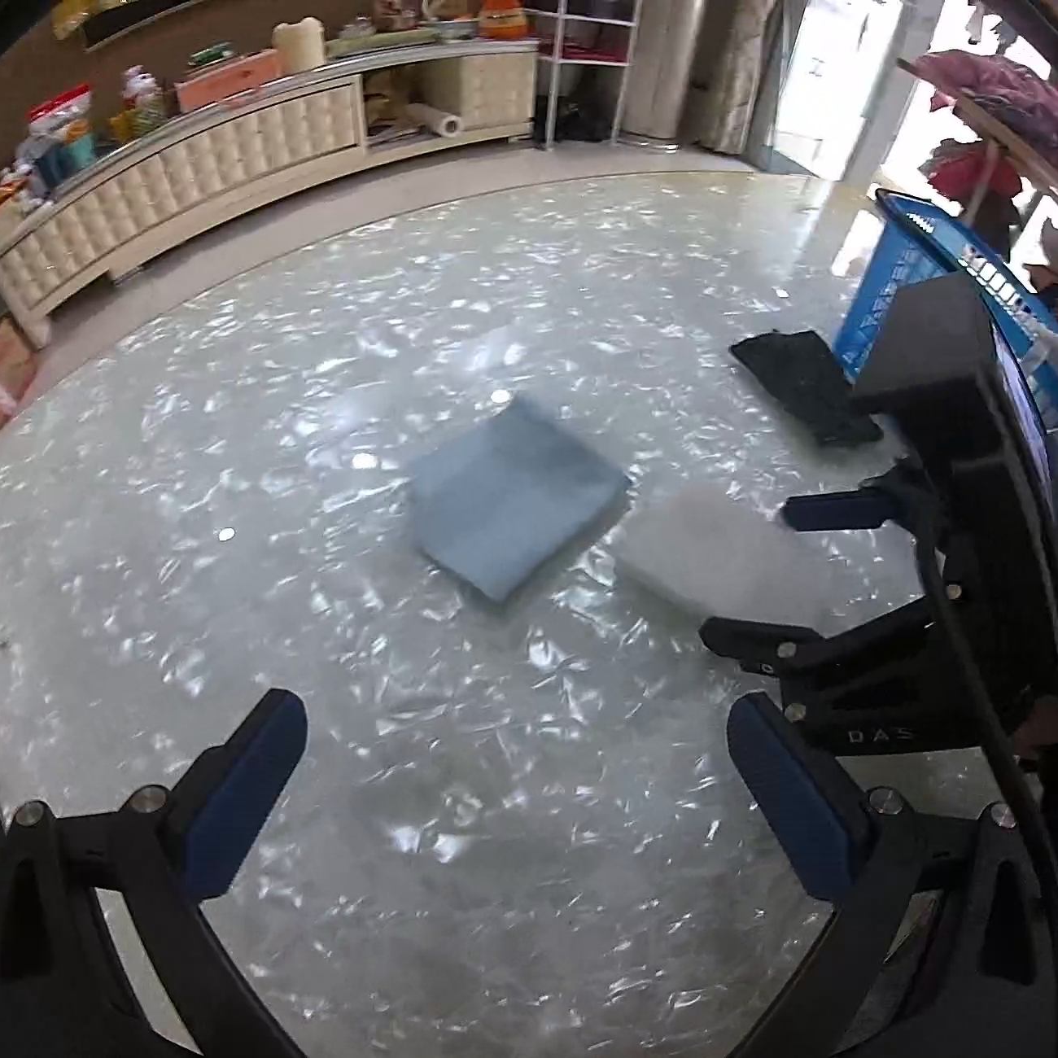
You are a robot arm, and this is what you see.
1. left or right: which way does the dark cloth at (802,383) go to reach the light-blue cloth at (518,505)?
Left.
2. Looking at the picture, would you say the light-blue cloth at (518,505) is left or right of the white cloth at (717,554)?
Left.
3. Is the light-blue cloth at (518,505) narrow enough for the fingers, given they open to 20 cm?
Yes.
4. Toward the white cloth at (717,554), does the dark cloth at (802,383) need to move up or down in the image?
Down.
